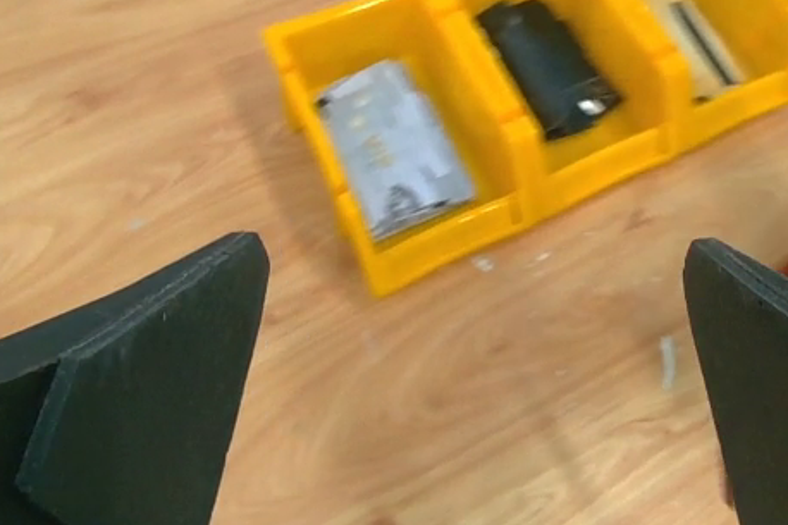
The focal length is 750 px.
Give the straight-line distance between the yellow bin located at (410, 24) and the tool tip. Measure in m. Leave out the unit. 0.395
